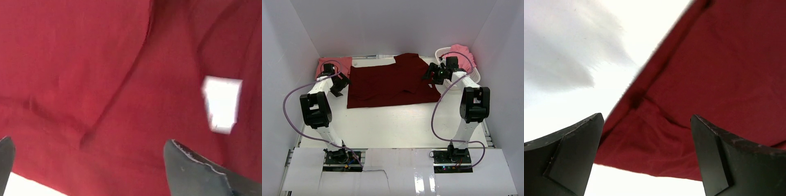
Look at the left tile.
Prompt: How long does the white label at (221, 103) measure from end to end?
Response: 4.0 centimetres.

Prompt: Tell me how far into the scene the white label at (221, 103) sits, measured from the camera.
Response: 19.1 centimetres.

